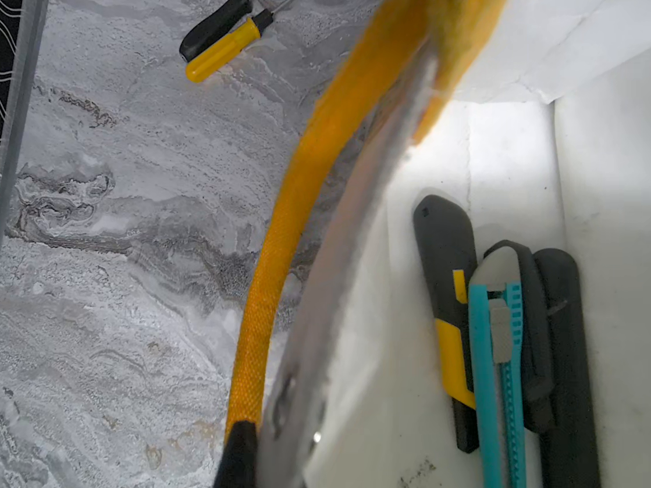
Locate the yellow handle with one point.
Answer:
(257, 317)

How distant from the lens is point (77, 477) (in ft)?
0.938

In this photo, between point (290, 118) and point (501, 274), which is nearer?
point (501, 274)

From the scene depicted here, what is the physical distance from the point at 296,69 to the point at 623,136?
23.0 cm

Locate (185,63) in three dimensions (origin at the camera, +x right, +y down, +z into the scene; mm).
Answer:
(-133, -161, 349)

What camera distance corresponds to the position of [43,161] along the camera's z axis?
1.126 ft

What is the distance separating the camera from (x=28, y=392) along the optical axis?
30.2cm

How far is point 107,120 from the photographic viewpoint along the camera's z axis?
1.131 feet

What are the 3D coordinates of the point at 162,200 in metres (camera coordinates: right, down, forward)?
(-0.145, -0.036, 0.325)

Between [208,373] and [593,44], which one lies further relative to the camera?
[208,373]

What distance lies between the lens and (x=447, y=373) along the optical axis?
0.265 meters

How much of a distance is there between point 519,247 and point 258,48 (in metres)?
0.260

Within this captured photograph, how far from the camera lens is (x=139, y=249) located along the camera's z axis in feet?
1.043

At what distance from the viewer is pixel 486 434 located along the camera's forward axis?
0.250 m

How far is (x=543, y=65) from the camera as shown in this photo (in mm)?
242

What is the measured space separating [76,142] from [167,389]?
0.237 m

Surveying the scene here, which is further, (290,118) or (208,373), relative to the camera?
(290,118)

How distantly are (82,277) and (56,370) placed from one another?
0.249 ft
